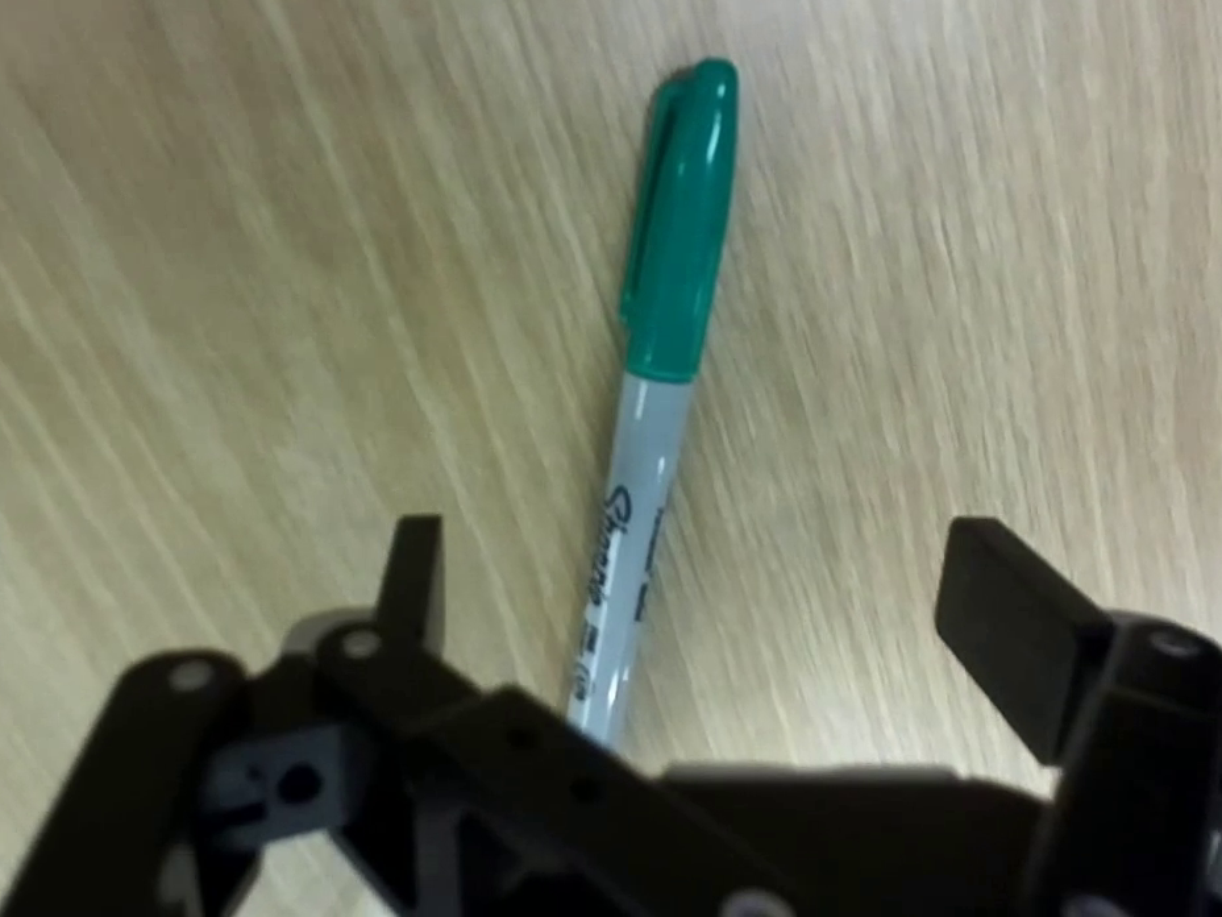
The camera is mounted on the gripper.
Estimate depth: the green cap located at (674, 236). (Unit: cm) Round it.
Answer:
16 centimetres.
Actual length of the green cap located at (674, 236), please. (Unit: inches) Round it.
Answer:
2 inches.
